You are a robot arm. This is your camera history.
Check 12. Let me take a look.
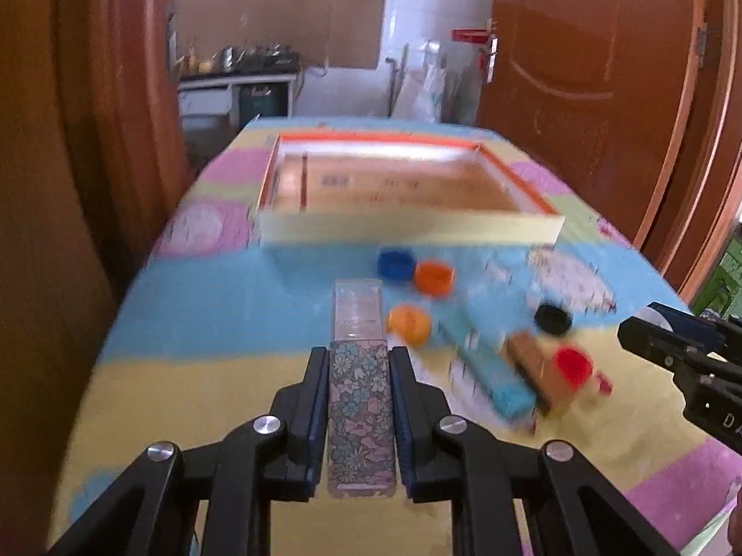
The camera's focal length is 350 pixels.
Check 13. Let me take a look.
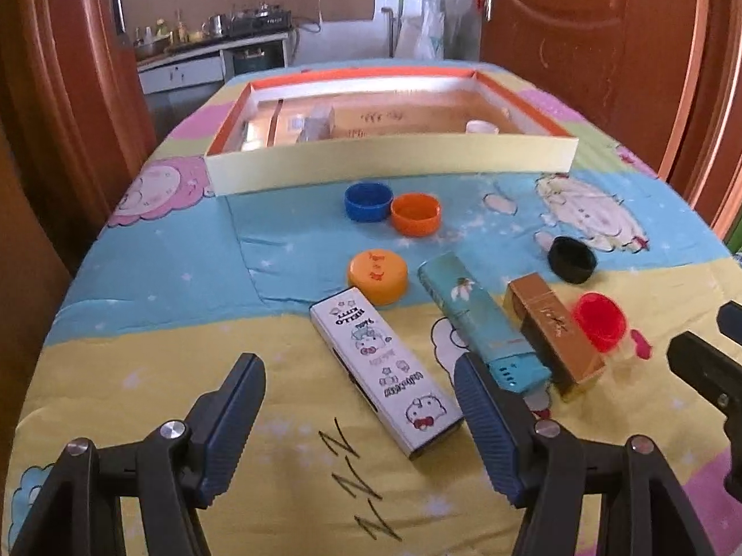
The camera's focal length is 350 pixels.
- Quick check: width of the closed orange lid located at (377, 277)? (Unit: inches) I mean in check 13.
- About 1.2 in
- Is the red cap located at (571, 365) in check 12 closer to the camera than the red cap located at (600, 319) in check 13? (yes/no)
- No
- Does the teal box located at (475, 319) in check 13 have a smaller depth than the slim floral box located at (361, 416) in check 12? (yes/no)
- No
